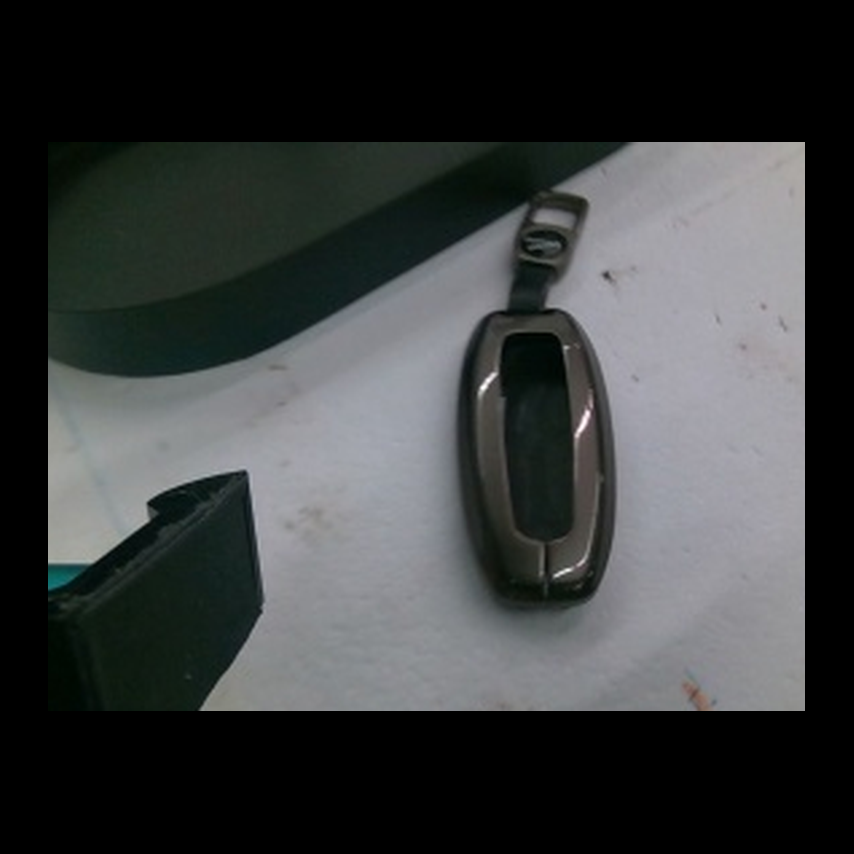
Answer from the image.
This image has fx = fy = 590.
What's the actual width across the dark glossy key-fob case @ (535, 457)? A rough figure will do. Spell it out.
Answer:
four centimetres
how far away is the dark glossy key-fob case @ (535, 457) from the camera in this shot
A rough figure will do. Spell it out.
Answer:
fifteen centimetres
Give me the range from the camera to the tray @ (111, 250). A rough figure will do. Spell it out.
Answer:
twenty-one centimetres
